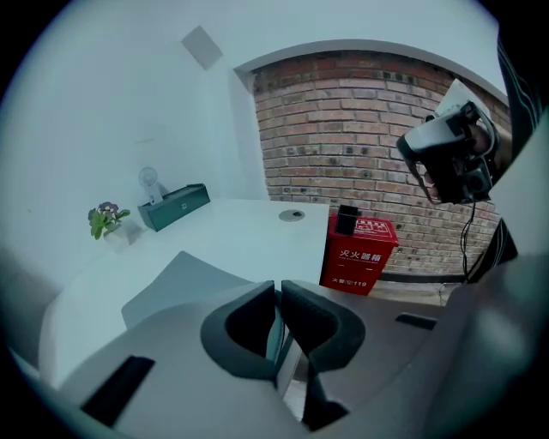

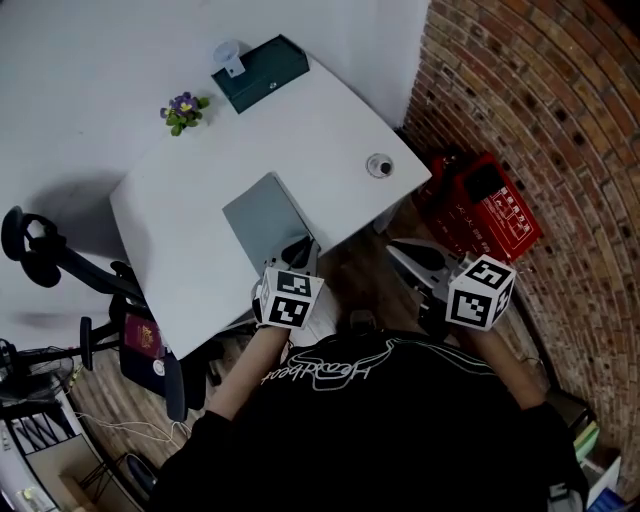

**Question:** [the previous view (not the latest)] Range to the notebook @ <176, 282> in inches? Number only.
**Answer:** 6.0

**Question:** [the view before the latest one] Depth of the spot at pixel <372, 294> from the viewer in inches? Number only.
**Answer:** 28.3

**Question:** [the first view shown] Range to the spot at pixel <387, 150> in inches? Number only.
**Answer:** 18.8

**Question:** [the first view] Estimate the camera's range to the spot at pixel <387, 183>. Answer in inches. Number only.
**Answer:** 21.4

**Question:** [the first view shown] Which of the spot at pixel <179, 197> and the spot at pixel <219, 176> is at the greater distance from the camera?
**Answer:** spot at pixel <219, 176>

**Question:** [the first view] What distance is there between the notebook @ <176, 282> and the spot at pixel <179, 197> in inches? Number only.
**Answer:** 12.8

